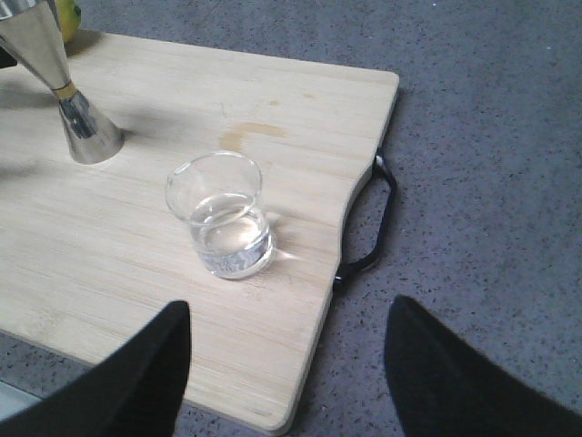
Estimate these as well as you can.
**Question:** how far away is point column 455, row 121 from point column 481, row 64
Answer in cm. Roughly is fine. Tell me briefly.
**Answer:** I'd say 8 centimeters.

**Question:** how far away is point column 183, row 98 from point column 520, row 40
Answer in cm. Roughly is fine. Tell me briefly.
**Answer:** I'd say 30 centimeters.

**Question:** how far away is point column 393, row 208 from point column 67, row 330
Answer in cm. Roughly is fine. Tell me briefly.
**Answer:** I'd say 21 centimeters.

**Question:** How far back from the lens is point column 393, row 208, in cm? Roughly is fine. Tell me briefly.
**Answer:** 30 centimeters, roughly.

**Question:** Give me the depth of point column 183, row 98. Answer in cm. Roughly is fine. Tell me briefly.
**Answer:** I'd say 37 centimeters.

